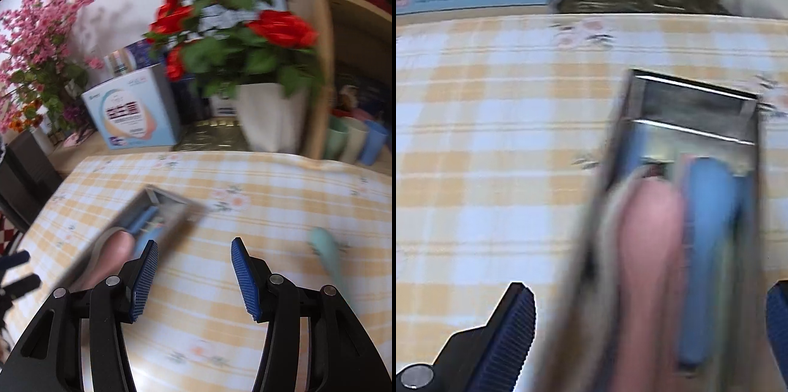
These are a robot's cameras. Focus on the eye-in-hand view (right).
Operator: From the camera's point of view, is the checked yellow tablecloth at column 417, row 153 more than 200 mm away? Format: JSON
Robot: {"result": true}
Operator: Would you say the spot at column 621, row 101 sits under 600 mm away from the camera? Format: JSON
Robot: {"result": true}
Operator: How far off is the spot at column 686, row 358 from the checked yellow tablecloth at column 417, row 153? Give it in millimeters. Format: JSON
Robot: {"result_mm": 228}
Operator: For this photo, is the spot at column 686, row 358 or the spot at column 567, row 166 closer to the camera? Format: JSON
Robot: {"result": "spot at column 686, row 358"}
